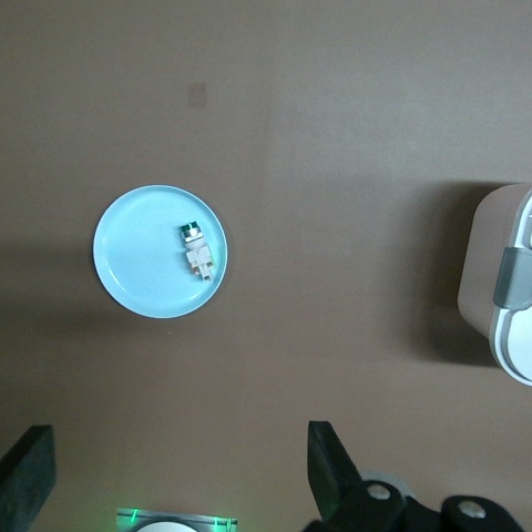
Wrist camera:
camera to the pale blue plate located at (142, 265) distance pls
60.4 cm.

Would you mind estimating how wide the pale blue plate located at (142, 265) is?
18.4 cm.

